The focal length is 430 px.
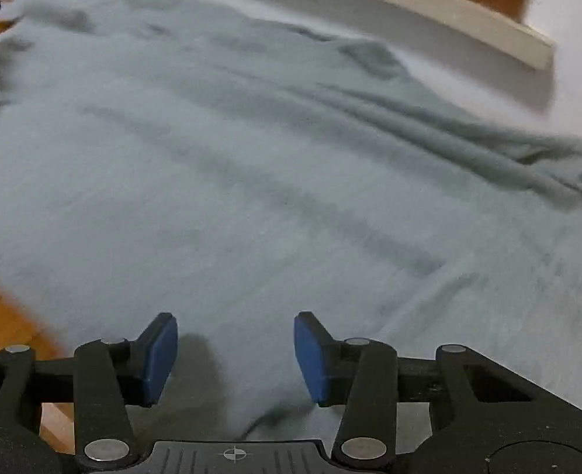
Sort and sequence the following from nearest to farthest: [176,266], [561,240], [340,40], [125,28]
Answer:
[176,266], [561,240], [125,28], [340,40]

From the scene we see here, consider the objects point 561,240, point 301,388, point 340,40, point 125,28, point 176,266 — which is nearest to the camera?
point 301,388

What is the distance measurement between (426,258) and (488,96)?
0.254 m

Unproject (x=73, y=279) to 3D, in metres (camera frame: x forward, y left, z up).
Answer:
(0.179, 0.096, -0.020)

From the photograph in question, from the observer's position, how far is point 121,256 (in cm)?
19.5

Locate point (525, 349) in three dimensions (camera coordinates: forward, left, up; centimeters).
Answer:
(20.5, -12.6, -6.0)

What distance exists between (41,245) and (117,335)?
65 millimetres

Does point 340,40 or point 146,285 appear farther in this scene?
point 340,40

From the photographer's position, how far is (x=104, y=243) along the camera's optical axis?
0.650ft

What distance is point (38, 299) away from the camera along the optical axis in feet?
0.551

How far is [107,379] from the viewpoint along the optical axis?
75 mm

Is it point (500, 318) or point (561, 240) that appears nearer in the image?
point (500, 318)

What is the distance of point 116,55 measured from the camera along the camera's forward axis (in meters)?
0.327

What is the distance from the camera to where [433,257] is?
0.240m

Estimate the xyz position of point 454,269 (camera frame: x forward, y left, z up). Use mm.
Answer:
(237, -93, -19)

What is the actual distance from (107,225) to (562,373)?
0.830ft

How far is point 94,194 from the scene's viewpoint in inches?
8.65

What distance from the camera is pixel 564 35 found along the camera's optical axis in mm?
326

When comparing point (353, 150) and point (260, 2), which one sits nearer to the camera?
point (353, 150)

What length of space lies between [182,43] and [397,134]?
0.680ft

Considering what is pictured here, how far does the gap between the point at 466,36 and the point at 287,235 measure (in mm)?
302

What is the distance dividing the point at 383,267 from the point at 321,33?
315 mm

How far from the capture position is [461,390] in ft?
0.248
